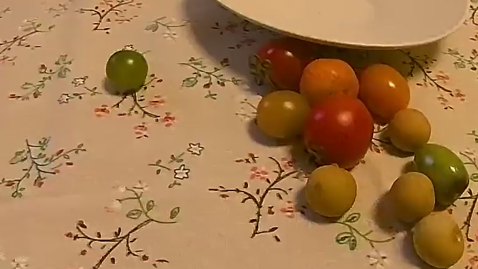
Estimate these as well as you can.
Query: If the red tomato at (338, 131) tows the lone green fruit at (126, 70) behind it, which way is the pair heading in the image, right or left?
Result: right
Query: If you counted objects on each side of the photo's vertical midline, which side's count, left or right, would include the red tomato at (338, 131)?
Result: right
Query: In standard image coordinates, is the x value of the lone green fruit at (126, 70) less than half the image width?
Result: yes
